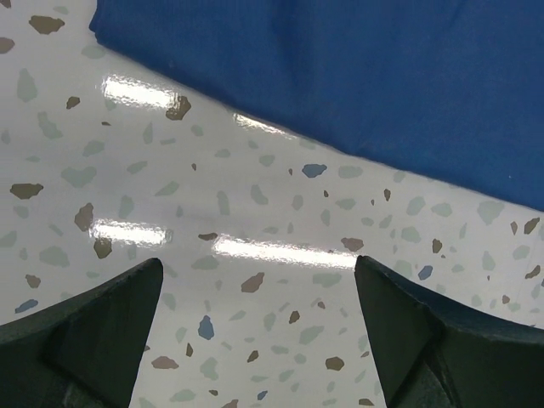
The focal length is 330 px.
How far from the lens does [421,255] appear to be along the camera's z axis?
29.6 centimetres

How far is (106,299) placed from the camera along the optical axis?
0.320 feet

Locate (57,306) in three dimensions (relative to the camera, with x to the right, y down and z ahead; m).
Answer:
(-0.062, 0.028, 0.093)

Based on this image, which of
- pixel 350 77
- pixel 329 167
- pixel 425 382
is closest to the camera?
pixel 425 382

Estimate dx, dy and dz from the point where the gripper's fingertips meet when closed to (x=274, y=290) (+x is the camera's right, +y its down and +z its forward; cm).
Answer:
(0.6, 4.5, 12.6)

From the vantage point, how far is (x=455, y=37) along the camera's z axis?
24.5cm

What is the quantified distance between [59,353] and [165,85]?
0.628ft

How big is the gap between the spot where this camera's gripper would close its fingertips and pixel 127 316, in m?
0.06

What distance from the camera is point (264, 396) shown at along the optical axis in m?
0.29

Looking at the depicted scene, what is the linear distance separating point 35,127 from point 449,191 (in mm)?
321

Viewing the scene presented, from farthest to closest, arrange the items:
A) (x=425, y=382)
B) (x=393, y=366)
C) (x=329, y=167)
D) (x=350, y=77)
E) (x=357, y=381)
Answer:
(x=357, y=381), (x=329, y=167), (x=350, y=77), (x=393, y=366), (x=425, y=382)

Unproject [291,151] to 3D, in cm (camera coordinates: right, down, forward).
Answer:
(1.0, -4.2, 25.3)

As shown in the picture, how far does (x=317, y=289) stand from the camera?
28.2 cm

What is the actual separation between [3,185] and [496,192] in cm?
38.2

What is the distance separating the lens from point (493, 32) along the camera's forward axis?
253 mm

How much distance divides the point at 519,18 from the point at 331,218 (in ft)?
0.71

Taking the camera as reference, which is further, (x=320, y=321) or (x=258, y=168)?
(x=320, y=321)

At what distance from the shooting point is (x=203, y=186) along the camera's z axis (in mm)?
245

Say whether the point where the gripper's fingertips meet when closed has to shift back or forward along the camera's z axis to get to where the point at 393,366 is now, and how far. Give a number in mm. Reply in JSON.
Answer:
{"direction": "back", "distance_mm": 45}

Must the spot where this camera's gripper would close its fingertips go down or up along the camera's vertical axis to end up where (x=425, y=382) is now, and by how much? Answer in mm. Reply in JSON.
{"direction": "down", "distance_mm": 20}

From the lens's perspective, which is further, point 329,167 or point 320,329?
point 320,329

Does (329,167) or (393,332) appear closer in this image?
(393,332)

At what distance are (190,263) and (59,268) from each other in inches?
3.60

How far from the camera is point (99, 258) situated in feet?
0.79

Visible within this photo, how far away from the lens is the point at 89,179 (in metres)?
0.23

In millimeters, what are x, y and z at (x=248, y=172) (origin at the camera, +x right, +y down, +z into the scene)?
(-22, -25, 250)

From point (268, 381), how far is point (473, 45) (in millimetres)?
320
